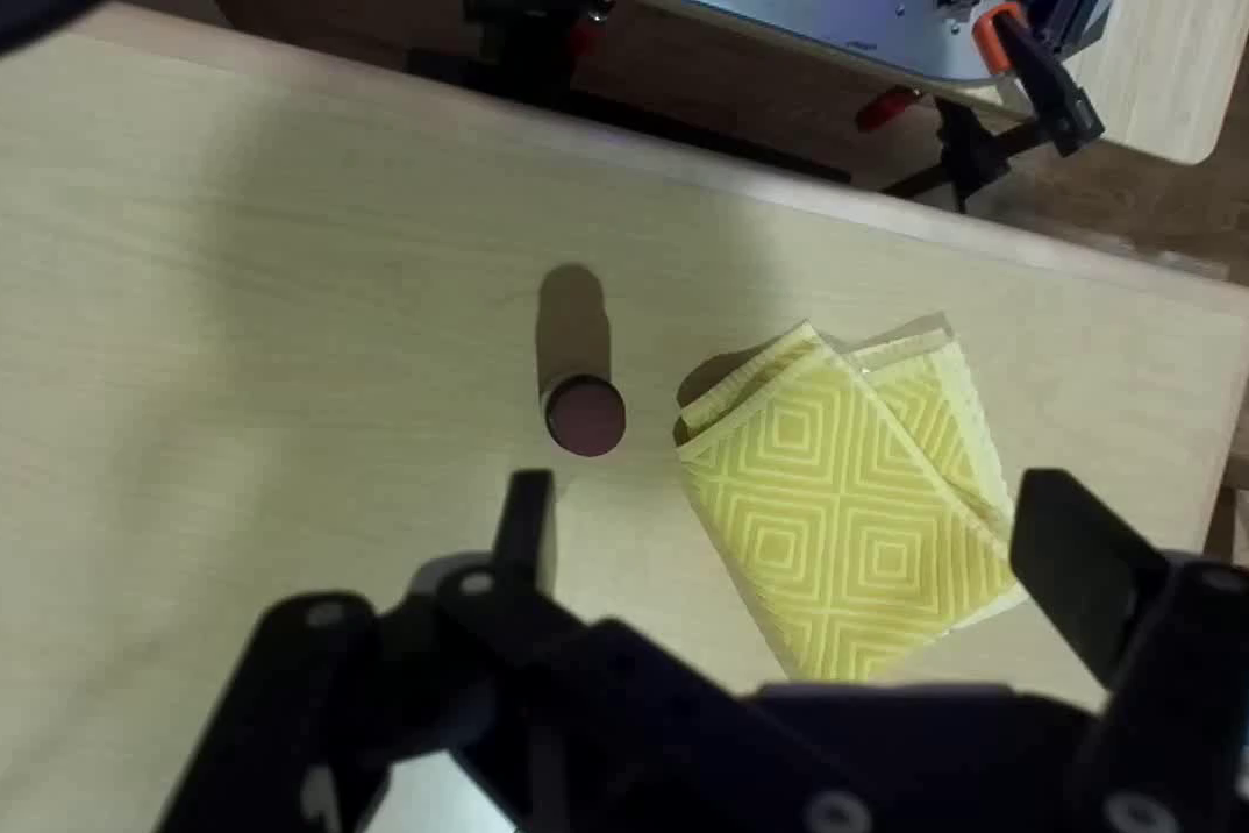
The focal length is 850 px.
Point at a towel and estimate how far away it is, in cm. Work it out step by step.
Pixel: (840, 455)
Opposite edges: (780, 337), (934, 638)
Size in the image = sqrt((934 - 780)^2 + (638 - 337)^2) = 338 px
Physical size ≈ 22.9 cm
Distance from the camera = focal length * physical size / size in the image = 850 * 22.9 / 338 = 57.6 cm
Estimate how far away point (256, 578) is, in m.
0.541
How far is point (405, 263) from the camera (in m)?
0.536
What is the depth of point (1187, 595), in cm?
10.5
